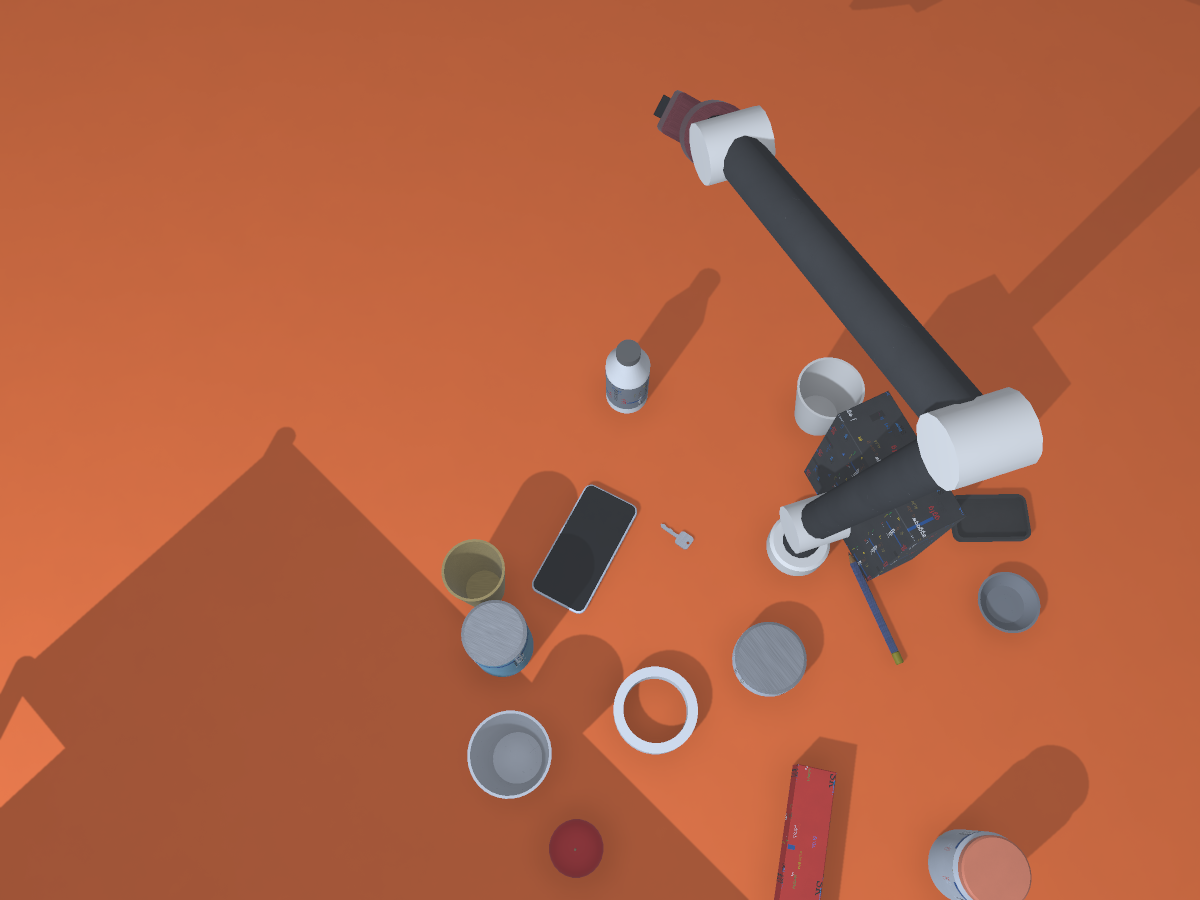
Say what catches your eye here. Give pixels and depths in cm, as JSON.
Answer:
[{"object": "can", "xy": [769, 659], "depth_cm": 115.9}]

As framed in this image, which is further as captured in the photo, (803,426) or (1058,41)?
(1058,41)

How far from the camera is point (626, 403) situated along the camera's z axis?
1271 millimetres

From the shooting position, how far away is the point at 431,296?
1365mm

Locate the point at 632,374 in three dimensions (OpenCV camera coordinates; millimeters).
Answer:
(40, -93, 1205)

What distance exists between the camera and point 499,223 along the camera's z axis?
1403 millimetres

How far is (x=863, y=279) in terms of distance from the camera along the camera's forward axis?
0.75 m

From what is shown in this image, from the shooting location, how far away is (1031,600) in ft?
3.95

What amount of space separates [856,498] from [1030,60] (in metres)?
0.96

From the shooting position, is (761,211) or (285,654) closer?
(761,211)

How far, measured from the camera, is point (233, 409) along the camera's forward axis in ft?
4.30

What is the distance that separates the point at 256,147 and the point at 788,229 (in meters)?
0.96

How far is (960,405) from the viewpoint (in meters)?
0.67

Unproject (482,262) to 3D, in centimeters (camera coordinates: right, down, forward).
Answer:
(-16.5, -26.4, 138.2)

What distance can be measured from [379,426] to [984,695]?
2.719 ft

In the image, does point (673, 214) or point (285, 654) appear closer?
point (285, 654)

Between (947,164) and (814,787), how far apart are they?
0.90m

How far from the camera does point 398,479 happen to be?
127.6cm
